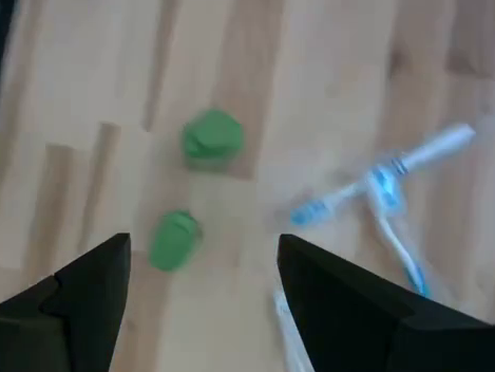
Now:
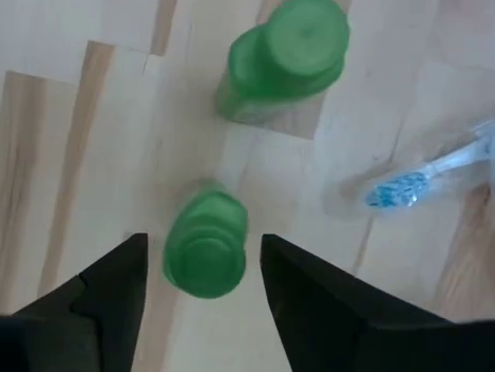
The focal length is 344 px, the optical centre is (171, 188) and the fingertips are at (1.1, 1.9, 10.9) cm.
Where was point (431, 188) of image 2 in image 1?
[334, 210]
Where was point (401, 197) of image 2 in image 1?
[315, 216]
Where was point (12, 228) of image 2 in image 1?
[50, 251]
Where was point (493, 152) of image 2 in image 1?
[368, 187]
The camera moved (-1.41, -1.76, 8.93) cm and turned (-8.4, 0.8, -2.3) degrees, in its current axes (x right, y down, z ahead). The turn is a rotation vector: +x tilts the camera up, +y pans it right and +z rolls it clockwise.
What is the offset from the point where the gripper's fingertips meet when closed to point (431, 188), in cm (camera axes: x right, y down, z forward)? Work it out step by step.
Same point in image 1: (334, 210)
Lens distortion: small
With the camera's turn undone = (334, 210) rotated by (8.4, -0.8, 2.3) degrees = (328, 166)
Parallax in x = 328 - 431 = -103 px
Pixels from centre = 328 - 171 = 157 px
Depth = (focal length * move right - pixels from centre * move ahead) / parallax = (344 * (-1.41) - 157 * 8.93) / (-103) = (-485.04 - 1402.01) / (-103) = -1887.05 / (-103) = 18.3 cm
Right of the camera: about 14.0 cm
Down from the camera: about 0.0 cm
From the fingertips = (right, down, depth) - fingertips = (14.0, 0.0, 18.3) - (1.1, 1.9, 10.9) = (12.9, -1.9, 7.4) cm
Between the fingers? no
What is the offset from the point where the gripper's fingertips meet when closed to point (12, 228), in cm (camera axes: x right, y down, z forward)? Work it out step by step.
Same point in image 1: (50, 251)
Lens distortion: small
With the camera's turn undone = (50, 251) rotated by (8.4, -0.8, 2.3) degrees = (45, 195)
Parallax in x = 45 - 12 = 33 px
Pixels from centre = 45 - 171 = -126 px
Depth = (focal length * move right - pixels from centre * move ahead) / parallax = (344 * (-1.41) - (-126) * 8.93) / 33 = (-485.04 - (-1125.18)) / 33 = 640.14 / 33 = 19.4 cm
Right of the camera = (x - centre x) * depth / focal length = (12 - 171) * 19.4 / 344 = -9.0 cm
Down from the camera = (y - centre y) * depth / focal length = (228 - 188) * 19.4 / 344 = 2.3 cm
From the fingertips = (right, down, depth) - fingertips = (-9.0, 2.3, 19.4) - (1.1, 1.9, 10.9) = (-10.1, 0.4, 8.5) cm
Between the fingers? no
